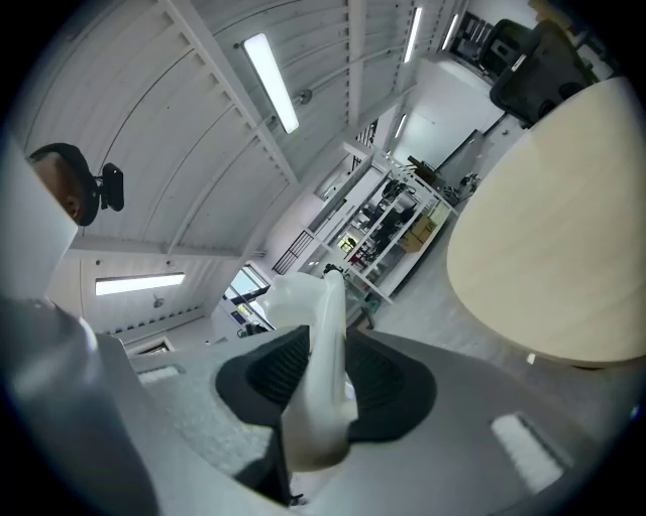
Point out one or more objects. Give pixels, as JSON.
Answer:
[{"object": "dish", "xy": [321, 353]}]

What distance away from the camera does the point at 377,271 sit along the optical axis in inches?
107.60

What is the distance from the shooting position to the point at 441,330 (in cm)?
105.5

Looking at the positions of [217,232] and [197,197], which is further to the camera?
[217,232]

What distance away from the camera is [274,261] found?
628.0 centimetres

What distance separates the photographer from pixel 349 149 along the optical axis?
2894 mm

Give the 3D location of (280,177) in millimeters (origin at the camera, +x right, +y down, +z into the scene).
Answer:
(-857, -1349, 2525)

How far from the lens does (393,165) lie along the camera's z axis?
2.432 meters

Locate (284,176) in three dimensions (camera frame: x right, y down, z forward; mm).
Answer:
(-804, -1402, 2595)

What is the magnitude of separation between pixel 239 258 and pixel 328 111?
321.9cm

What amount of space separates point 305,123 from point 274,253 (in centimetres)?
514.2

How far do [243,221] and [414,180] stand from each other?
10.034 ft

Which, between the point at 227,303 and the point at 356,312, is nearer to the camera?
the point at 356,312

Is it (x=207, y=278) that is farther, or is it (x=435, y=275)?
(x=207, y=278)

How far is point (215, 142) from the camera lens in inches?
47.10

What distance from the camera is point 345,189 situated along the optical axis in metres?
2.554

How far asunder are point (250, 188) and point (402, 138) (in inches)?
215.61

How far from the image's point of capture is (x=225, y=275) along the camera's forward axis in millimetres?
2860
